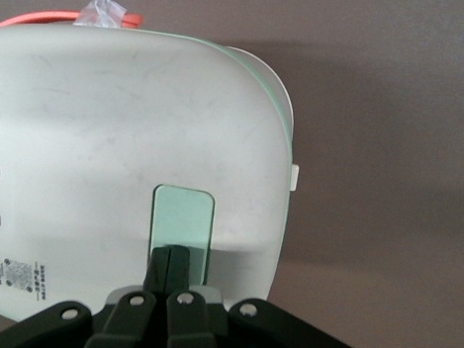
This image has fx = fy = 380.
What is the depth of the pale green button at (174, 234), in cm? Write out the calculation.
Real size: about 2.4 cm
Edges: (151, 232), (210, 238)
Size in pixels = sqrt((210 - 151)^2 + (238 - 232)^2) = 59 px
Distance = focal length * real size / size in pixels = 380 * 2.4 / 59 = 15.5 cm
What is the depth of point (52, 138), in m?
0.157
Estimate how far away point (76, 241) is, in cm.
16.7
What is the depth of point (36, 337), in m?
0.092
